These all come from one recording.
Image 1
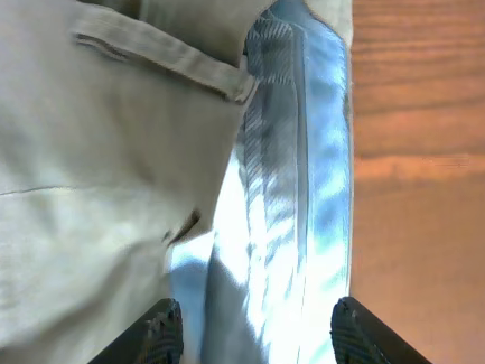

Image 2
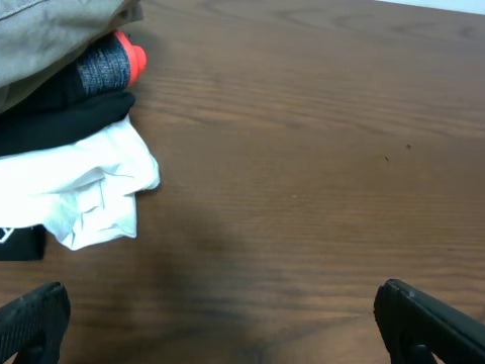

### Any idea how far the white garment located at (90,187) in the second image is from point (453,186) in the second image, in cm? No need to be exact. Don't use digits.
Thirty-two centimetres

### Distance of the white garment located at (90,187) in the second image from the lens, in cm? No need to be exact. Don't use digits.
Twenty-one centimetres

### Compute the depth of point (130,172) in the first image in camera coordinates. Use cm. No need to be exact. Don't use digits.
Nineteen centimetres

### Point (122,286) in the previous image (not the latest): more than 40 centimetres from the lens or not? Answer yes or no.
No

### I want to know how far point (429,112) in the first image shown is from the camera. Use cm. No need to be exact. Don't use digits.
Twenty-two centimetres

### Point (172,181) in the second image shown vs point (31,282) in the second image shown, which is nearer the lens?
Point (31,282) in the second image shown

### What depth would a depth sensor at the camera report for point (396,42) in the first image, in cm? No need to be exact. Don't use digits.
Twenty-one centimetres

